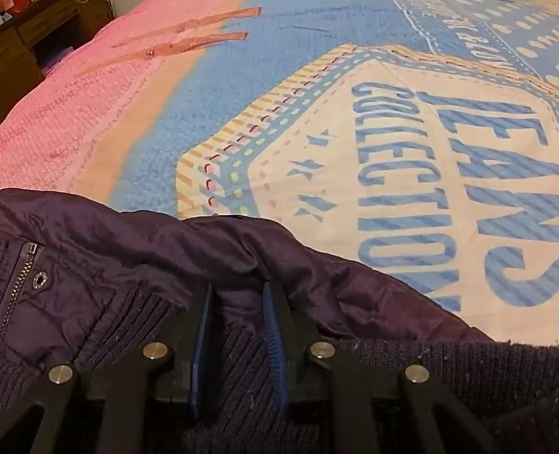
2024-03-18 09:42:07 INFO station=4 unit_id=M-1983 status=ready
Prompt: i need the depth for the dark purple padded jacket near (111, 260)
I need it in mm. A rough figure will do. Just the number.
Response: 136

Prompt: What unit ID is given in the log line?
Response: M-1983

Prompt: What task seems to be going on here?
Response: The gripper seems to be handling a jacket laid on a cloth, perhaps to fold or arrange it.

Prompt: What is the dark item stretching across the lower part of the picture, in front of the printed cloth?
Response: It is a dark purple padded jacket.

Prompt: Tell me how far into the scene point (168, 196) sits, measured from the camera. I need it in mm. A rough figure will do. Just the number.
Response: 192

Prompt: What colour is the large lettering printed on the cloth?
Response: The lettering is blue.

